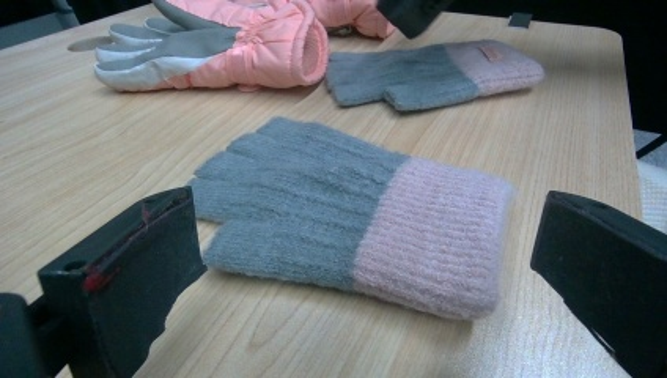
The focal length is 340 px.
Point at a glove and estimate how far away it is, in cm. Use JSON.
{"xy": [431, 76], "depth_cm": 25.9}
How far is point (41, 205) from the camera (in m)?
0.187
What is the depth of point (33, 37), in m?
1.260
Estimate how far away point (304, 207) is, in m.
0.163
